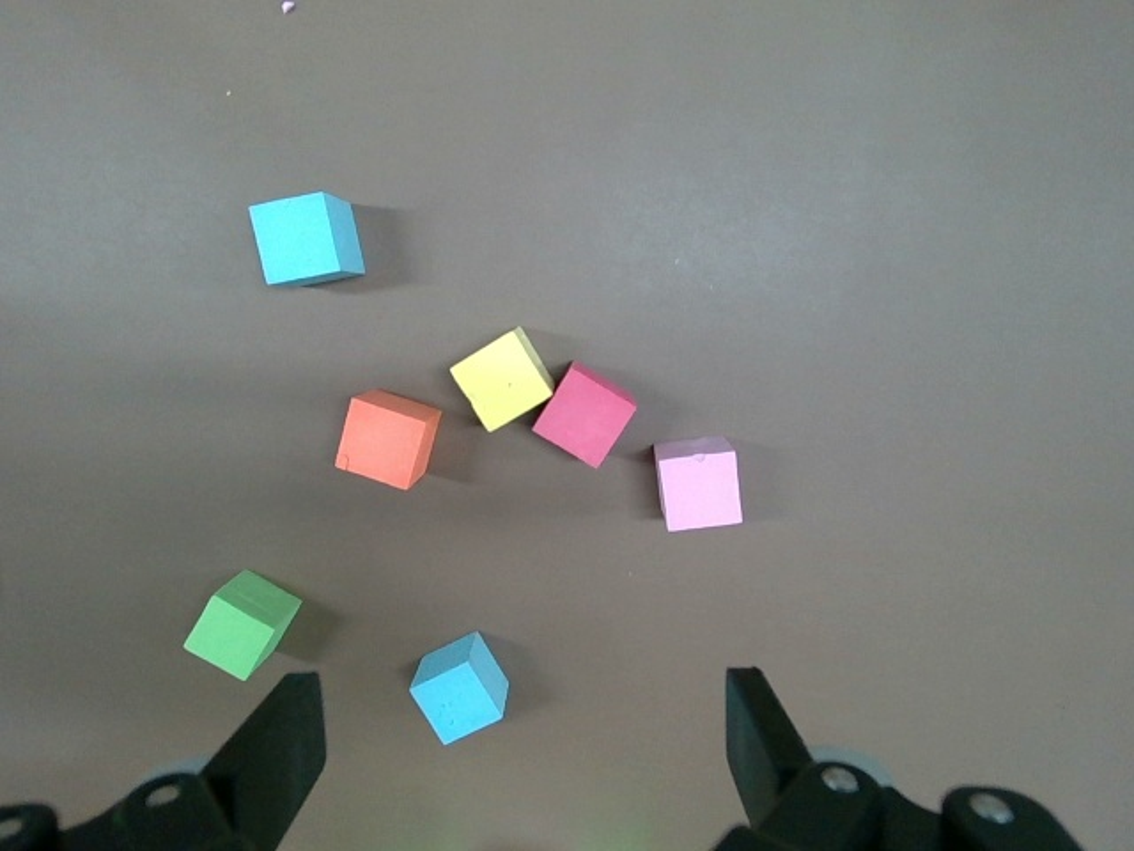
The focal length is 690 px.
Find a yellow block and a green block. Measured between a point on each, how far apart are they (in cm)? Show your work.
Yellow block: pixel (505, 380), depth ≈ 52.5 cm
Green block: pixel (241, 624), depth ≈ 57.3 cm
Difference across the image ≈ 30.4 cm
Depth difference = 57.3 - 52.5 = 4.8 cm
Total distance = √(difference across the image² + depth difference²) = √(30.4² + 4.8²) = 30.8 cm
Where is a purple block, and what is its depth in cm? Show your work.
Pixel: (699, 479)
Edge pixels: (693, 438), (704, 528)
Apparent size = √((704 - 693)² + (528 - 438)²) = 91 px
Real size ≈ 7.5 cm
Depth = focal length × real size / apparent size = 690 × 7.5 / 91 = 56.9 cm
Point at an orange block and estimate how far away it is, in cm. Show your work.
Pixel: (392, 429)
Edge pixels: (374, 478), (400, 397)
Apparent size = √((400 - 374)² + (478 - 397)²) = 85 px
Real size ≈ 7.0 cm
Depth = focal length × real size / apparent size = 690 × 7.0 / 85 = 56.8 cm
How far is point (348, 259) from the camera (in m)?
0.537
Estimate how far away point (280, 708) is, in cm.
12.9
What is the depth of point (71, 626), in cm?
64.6
